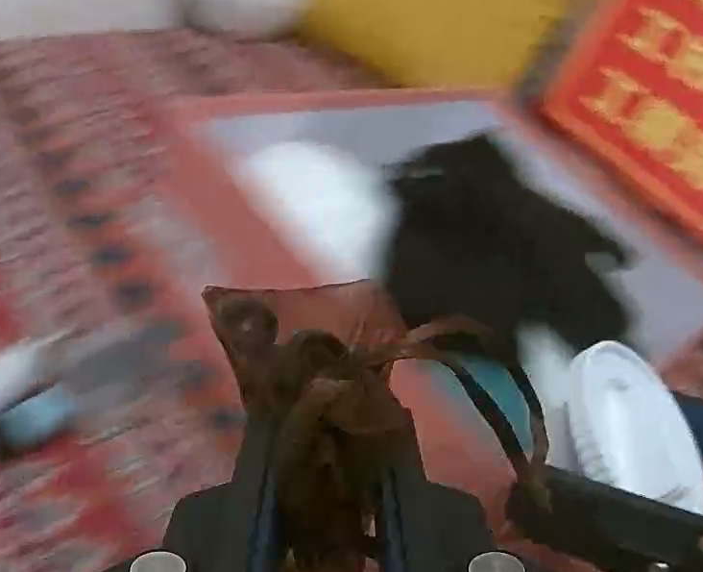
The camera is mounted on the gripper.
camera depth of pixel [595, 225]	52.1 cm.
camera depth of pixel [158, 311]	46.7 cm.
distance camera to pixel [172, 204]	43.4 cm.
camera-to-pixel [211, 261] distance	41.8 cm.
estimated depth of pixel [256, 516]	7.9 cm.
spatial distance pixel [256, 516] to pixel [627, 236]	53.1 cm.
camera-to-pixel [627, 236] distance	55.0 cm.
point-to-point distance pixel [595, 225]–pixel [484, 223]	11.9 cm.
